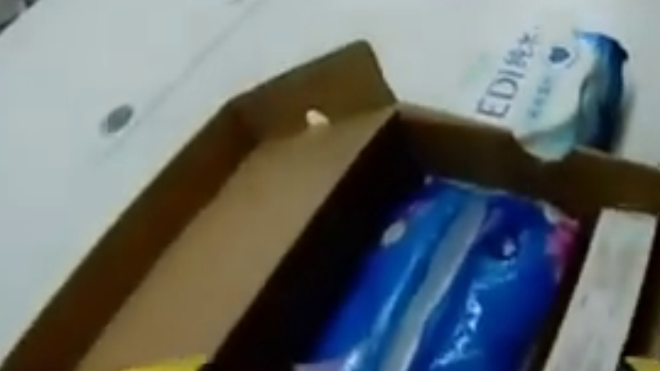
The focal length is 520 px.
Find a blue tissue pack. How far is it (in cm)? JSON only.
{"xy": [423, 350], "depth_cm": 20.8}
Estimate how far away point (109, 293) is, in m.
0.283
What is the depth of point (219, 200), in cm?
33.3
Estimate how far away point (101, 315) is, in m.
0.276
